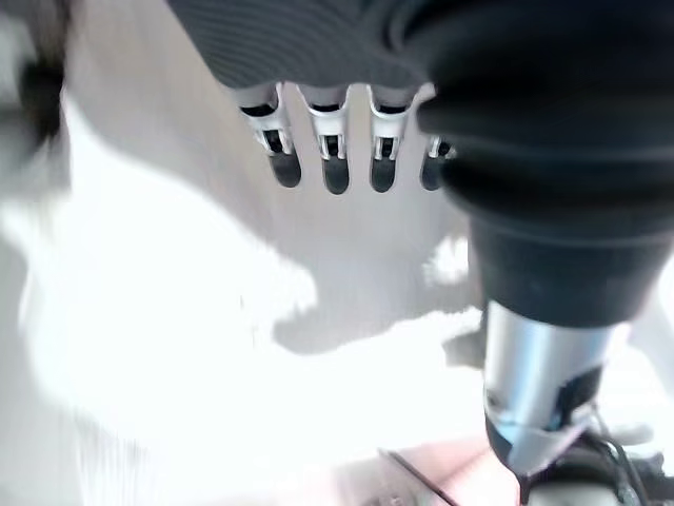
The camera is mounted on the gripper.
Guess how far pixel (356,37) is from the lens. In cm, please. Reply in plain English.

From where the picture was taken, pixel (356,37) is about 6.0 centimetres away.

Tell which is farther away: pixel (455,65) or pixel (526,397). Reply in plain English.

Ranking pixel (455,65) and pixel (526,397) by depth, the farther comes out as pixel (526,397).

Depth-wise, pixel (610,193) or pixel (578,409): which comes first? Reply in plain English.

Of pixel (578,409) and pixel (610,193), the one nearer the lens is pixel (610,193).

